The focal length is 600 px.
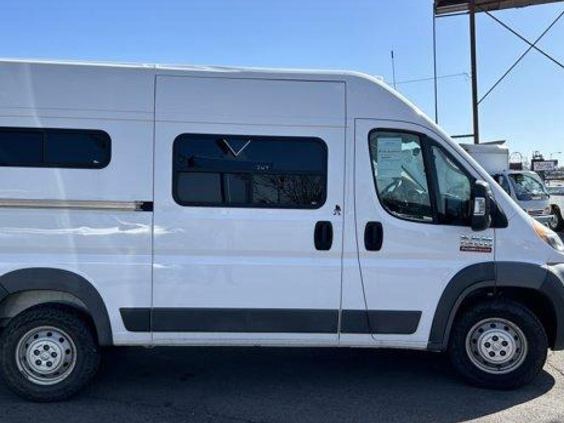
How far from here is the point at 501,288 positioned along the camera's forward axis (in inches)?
198

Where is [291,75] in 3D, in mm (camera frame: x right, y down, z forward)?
(71, -1066, 4762)

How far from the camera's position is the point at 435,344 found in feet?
16.0

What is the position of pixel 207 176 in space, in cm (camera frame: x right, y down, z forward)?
(-58, -27, 468)

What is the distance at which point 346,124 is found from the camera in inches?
189

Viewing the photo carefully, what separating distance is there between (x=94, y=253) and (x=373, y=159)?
2300 millimetres

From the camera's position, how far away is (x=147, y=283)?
4.63 meters

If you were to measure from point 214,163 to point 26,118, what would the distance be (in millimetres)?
1462

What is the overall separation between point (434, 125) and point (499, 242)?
1061mm

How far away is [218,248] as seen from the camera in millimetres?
4650

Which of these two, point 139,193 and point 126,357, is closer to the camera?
point 139,193

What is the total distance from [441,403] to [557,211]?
60.8 ft

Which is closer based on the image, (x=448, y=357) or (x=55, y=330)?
(x=55, y=330)

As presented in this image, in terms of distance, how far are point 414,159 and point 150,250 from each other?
7.25 ft

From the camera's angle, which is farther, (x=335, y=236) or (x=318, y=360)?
(x=318, y=360)

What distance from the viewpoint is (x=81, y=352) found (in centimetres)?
463

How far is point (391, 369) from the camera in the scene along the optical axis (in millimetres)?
5605

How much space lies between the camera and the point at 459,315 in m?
5.04

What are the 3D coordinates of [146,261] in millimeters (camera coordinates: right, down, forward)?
(-1046, 384, 4612)

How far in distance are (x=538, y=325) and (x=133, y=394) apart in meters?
3.34

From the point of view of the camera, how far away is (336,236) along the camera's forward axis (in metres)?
4.72
